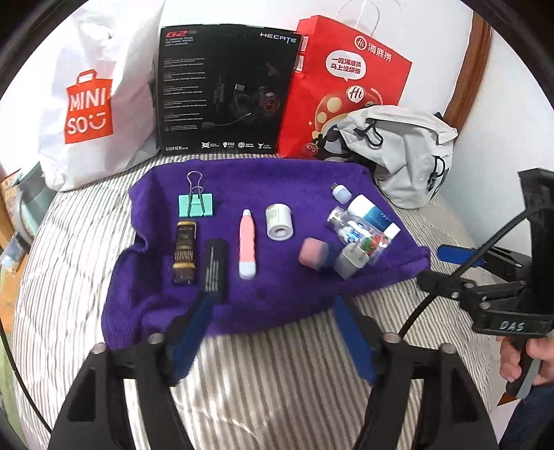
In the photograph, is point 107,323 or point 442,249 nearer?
point 107,323

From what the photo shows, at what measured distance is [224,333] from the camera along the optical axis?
16.8cm

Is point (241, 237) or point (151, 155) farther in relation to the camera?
point (151, 155)

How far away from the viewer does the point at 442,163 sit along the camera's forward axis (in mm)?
270

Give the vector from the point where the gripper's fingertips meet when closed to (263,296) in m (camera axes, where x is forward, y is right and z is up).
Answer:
(0.067, -0.009, -0.019)

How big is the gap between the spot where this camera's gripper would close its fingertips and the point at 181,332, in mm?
67

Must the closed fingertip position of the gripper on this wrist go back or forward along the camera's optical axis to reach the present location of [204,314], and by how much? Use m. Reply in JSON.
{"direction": "back", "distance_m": 0.036}

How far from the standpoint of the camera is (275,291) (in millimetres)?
203

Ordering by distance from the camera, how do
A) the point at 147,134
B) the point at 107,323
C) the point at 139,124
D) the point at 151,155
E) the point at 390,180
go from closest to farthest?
the point at 107,323, the point at 139,124, the point at 147,134, the point at 151,155, the point at 390,180

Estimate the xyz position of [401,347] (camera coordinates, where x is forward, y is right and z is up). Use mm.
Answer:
(65, 51, -43)

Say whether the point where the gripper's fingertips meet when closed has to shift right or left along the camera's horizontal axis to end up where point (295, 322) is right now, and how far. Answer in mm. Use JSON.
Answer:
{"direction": "right", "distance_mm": 21}

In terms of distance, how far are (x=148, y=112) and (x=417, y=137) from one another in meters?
0.42

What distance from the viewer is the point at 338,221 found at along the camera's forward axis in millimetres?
246

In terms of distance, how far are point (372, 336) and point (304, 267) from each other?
15.3cm

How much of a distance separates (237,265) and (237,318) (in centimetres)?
6.8

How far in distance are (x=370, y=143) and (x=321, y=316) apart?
25.8cm

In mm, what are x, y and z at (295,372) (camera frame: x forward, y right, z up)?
(161, 20, -117)

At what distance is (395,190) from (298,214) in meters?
0.20

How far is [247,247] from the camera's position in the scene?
8.49 inches

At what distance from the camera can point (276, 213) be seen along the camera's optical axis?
0.23 metres

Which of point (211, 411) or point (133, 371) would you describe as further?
point (211, 411)

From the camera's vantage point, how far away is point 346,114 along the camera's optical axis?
0.30 metres

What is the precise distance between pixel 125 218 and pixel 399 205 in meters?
0.45

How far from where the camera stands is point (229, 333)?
0.17 meters

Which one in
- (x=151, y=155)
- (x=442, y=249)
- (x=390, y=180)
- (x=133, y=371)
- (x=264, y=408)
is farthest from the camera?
(x=390, y=180)

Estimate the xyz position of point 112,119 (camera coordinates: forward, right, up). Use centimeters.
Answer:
(18.6, -21.3, 16.0)

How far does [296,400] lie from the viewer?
14.3 cm
